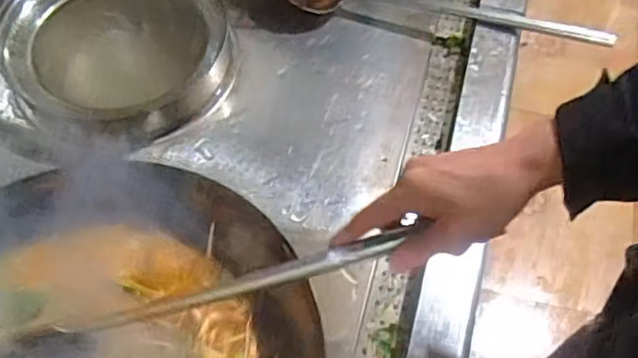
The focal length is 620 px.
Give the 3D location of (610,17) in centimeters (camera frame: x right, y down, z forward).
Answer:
(92.4, -50.9, 191.0)

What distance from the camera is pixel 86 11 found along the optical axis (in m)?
0.93

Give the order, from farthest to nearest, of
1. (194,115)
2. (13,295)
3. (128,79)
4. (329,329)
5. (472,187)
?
(128,79) > (194,115) > (329,329) > (13,295) > (472,187)

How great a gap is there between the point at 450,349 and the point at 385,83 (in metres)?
0.41

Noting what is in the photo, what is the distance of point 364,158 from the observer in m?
0.84

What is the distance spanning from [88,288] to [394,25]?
594mm

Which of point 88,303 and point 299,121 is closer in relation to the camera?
point 88,303

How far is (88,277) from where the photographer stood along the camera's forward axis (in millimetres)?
649

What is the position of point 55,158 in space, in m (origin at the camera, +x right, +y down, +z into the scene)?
(-0.370, -0.028, 0.907)

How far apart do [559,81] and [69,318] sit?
1439 mm

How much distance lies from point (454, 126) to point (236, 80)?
1.054 ft

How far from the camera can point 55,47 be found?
0.90 m

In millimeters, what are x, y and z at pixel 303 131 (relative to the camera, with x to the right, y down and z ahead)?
(-18, -66, 870)

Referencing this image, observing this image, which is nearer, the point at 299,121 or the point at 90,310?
the point at 90,310

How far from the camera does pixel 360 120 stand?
2.851ft

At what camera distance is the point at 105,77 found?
37.17 inches

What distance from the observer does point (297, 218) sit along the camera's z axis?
0.79m

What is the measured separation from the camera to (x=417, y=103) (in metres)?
0.89

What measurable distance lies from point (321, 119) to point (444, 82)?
0.20 m

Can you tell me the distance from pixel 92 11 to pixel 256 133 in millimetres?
306

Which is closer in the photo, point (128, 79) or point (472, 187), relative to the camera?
point (472, 187)

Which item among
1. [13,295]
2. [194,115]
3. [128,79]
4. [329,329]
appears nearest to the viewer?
[13,295]

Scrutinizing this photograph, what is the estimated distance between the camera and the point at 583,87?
1.67 m
